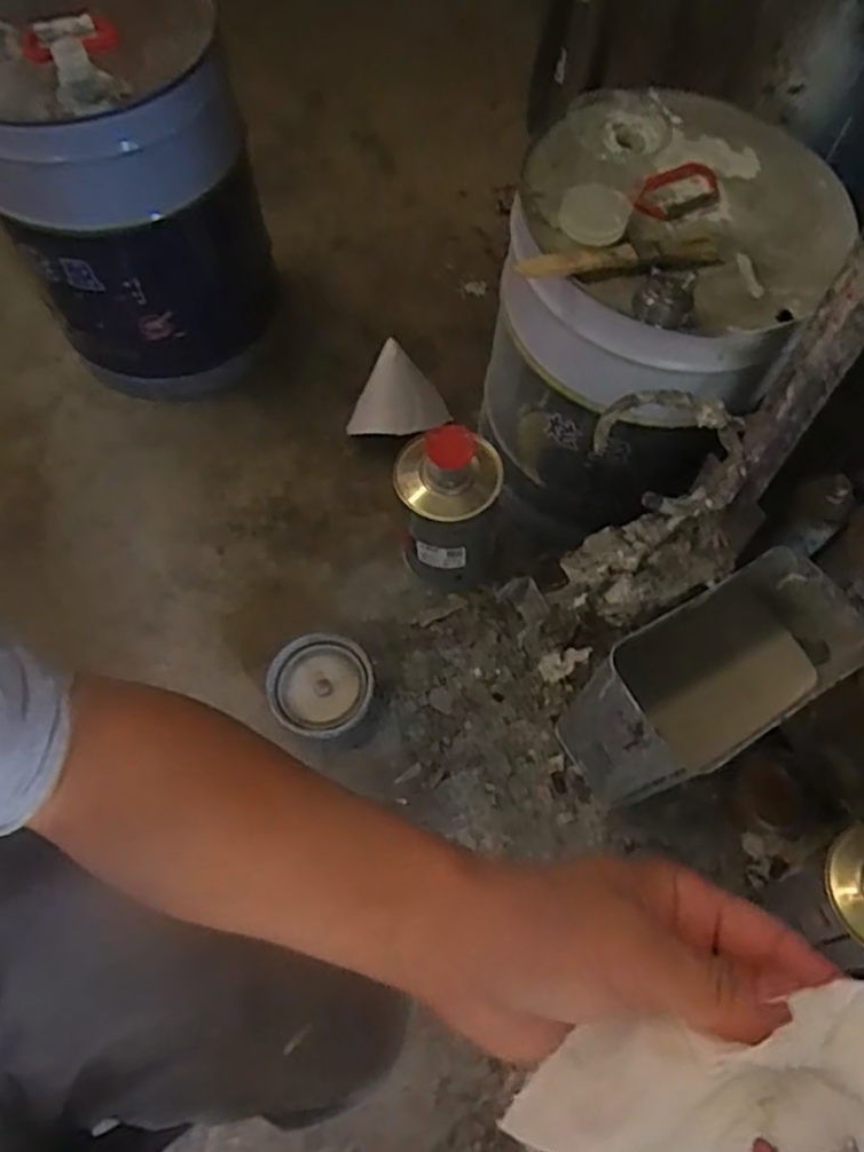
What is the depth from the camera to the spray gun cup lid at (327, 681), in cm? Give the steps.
Opposite edges: (264, 686), (376, 686)
Actual size parallel to the image plane ≈ 11.0 cm
Size in the image = 376 - 264 = 112 px
Focal length ≈ 760 px
Distance from the camera = focal length × actual size / size in the image = 760 × 11.0 / 112 = 74.6 cm
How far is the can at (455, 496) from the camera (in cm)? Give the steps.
Opposite edges: (447, 422), (447, 591)
Actual size parallel to the image plane ≈ 16.5 cm
Size in the image = 591 - 422 = 169 px
Distance from the camera = focal length × actual size / size in the image = 760 × 16.5 / 169 = 74.2 cm
